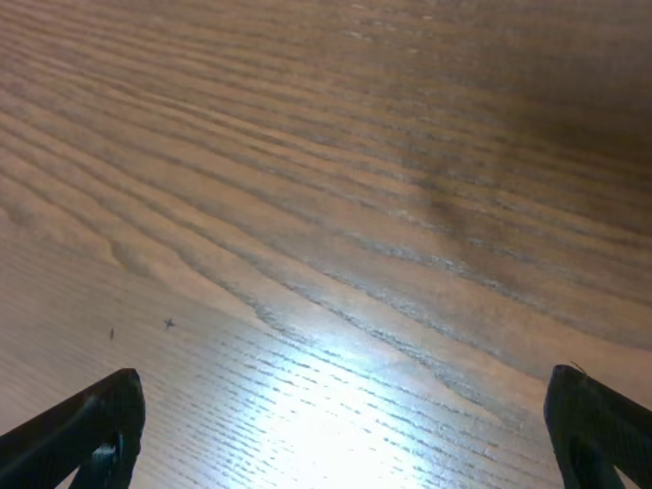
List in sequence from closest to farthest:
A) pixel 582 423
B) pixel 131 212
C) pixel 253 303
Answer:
pixel 582 423, pixel 253 303, pixel 131 212

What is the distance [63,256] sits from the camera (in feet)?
0.840

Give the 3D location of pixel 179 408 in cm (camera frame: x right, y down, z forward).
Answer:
(-7.5, 8.4, 22.8)

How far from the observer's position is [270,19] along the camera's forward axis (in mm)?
209

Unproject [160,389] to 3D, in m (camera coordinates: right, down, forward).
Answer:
(-0.086, 0.075, 0.232)

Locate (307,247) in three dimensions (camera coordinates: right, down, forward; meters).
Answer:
(-0.008, 0.002, 0.203)

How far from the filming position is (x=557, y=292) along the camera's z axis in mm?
167

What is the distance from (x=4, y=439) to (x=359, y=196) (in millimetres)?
151

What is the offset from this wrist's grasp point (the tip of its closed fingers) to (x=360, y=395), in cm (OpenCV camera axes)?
(1.2, 3.2, 9.9)

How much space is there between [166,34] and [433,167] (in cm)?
15.7

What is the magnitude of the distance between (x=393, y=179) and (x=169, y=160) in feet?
0.388

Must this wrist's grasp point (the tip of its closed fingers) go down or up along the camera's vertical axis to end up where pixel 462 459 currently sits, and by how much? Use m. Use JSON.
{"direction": "down", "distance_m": 0.054}

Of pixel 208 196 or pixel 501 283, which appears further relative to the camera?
pixel 208 196

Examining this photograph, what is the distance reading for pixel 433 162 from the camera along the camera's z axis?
0.600 feet

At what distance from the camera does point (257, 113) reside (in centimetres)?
21.2

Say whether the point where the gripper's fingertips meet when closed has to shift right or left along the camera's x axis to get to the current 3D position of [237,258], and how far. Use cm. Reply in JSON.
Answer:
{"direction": "left", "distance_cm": 4.6}

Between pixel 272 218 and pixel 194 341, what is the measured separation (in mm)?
75

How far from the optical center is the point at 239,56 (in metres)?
0.215

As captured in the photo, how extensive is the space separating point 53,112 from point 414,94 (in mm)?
209

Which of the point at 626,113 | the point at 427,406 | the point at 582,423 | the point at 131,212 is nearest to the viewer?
the point at 582,423

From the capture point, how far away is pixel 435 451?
183 mm

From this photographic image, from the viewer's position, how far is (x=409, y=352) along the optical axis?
0.613ft

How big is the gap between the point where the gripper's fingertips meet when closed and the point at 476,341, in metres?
0.101

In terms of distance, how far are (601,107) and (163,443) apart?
25.4cm

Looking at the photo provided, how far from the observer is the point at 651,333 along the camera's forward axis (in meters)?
0.156

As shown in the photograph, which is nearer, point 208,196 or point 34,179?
point 208,196

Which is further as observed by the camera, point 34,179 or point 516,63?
point 34,179
